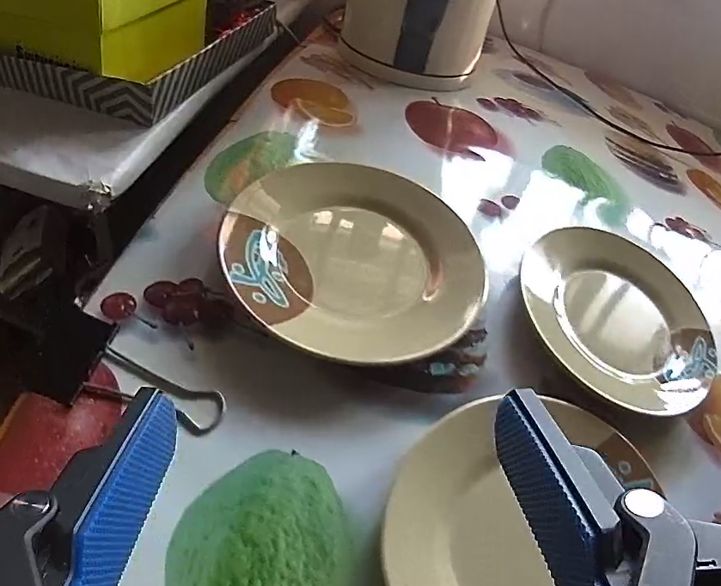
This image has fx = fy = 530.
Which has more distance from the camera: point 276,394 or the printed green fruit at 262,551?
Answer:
Point 276,394
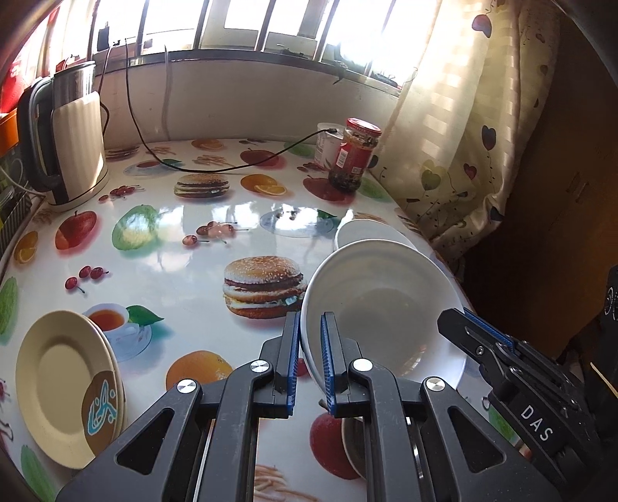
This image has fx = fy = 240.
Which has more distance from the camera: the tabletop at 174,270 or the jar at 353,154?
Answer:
The jar
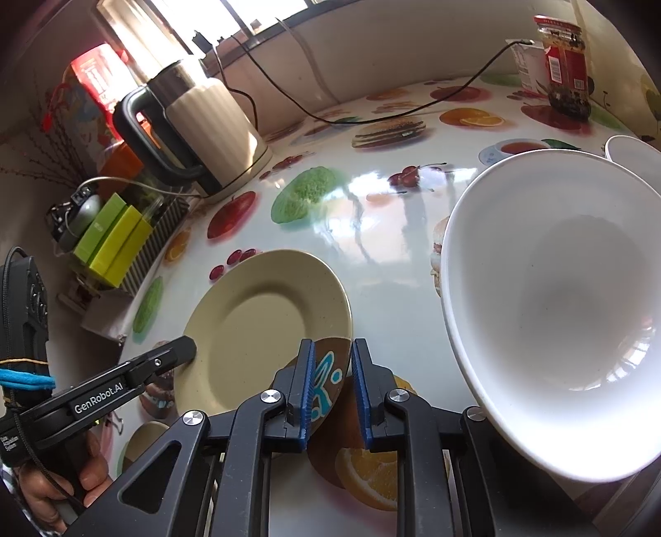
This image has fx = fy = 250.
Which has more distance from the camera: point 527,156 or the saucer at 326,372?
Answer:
The saucer at 326,372
